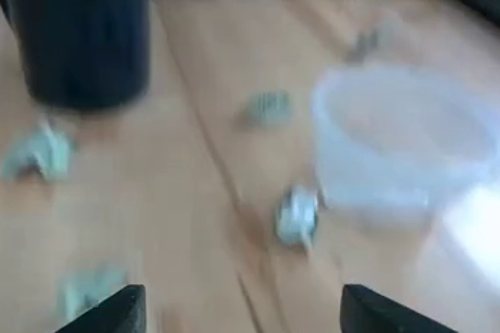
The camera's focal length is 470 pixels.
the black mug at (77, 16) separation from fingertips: 0.230 metres.
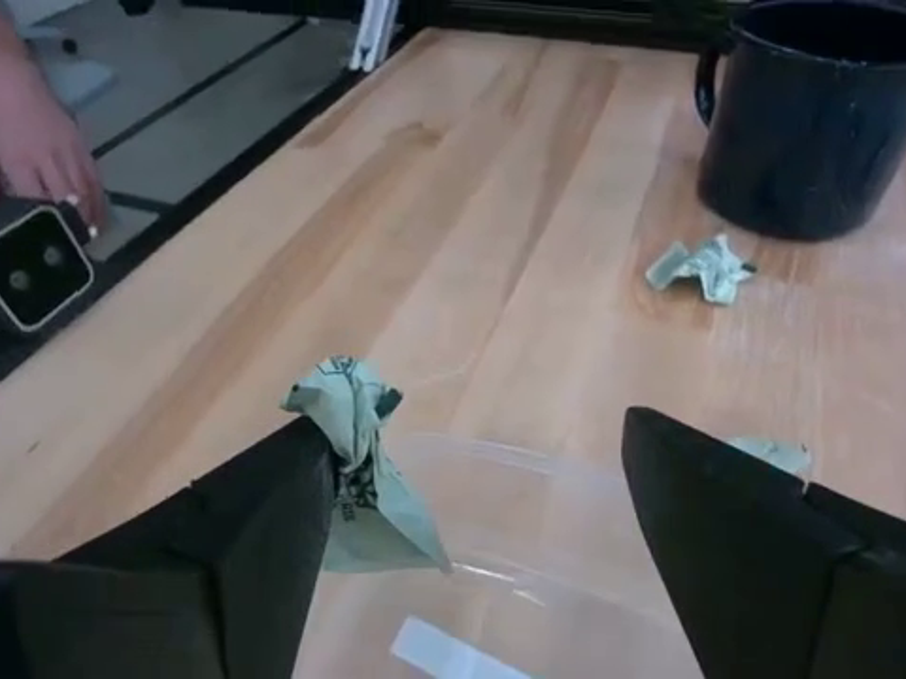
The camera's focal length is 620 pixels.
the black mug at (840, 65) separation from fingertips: 0.241 metres.
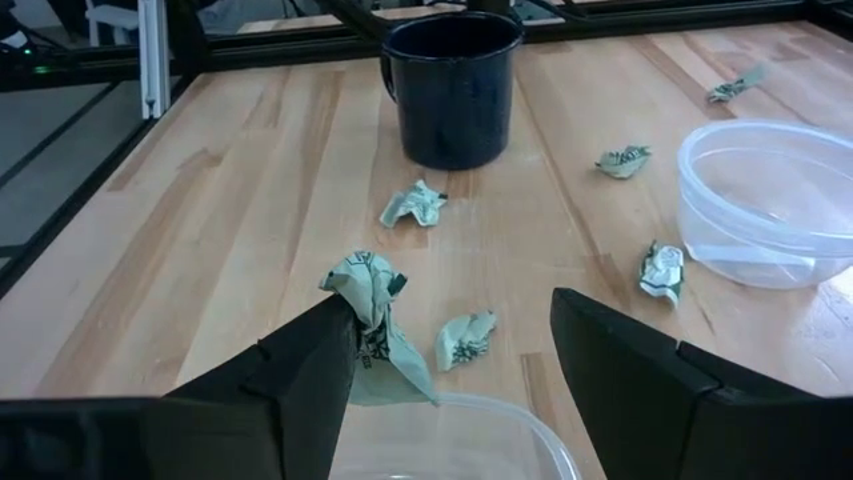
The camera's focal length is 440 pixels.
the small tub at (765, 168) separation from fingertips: 0.272 metres.
